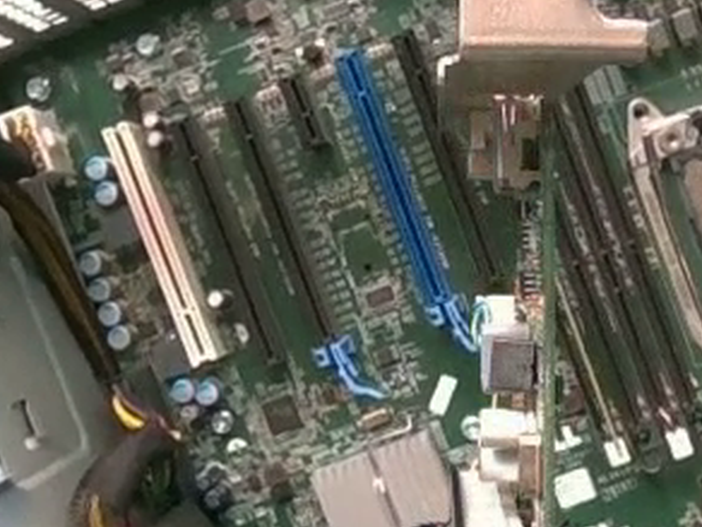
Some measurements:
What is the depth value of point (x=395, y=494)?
326 mm
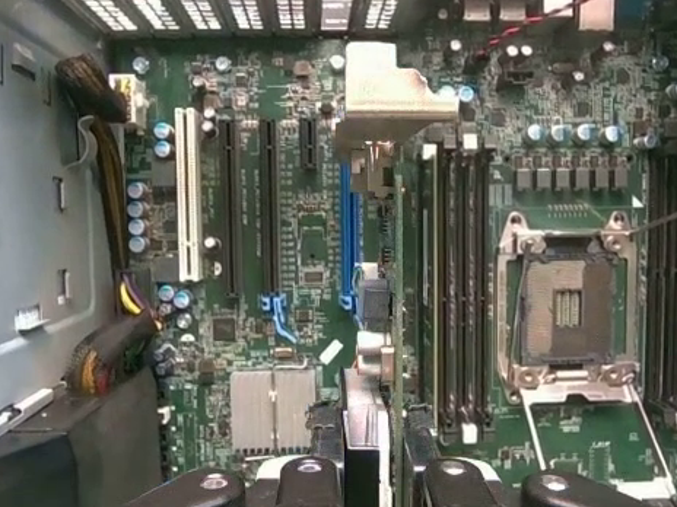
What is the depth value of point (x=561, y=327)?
306 mm
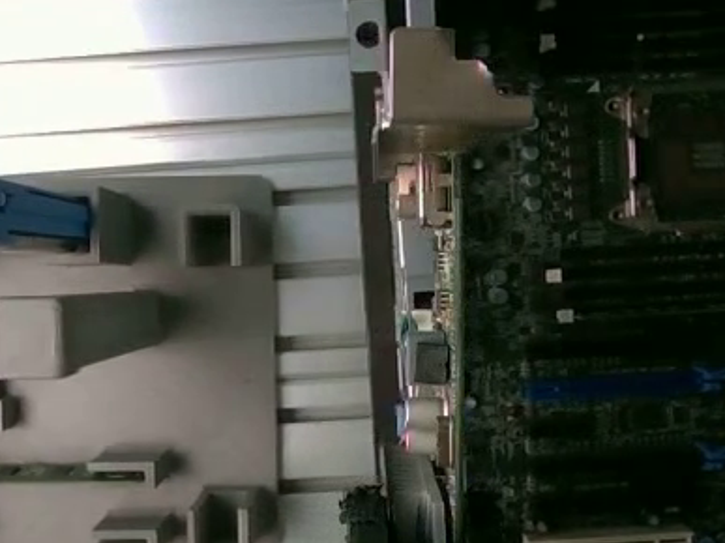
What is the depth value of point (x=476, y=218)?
381 mm
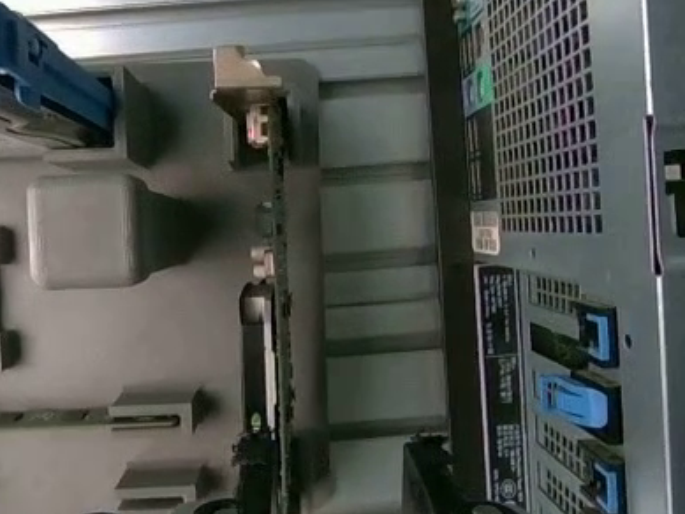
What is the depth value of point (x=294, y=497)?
288 mm
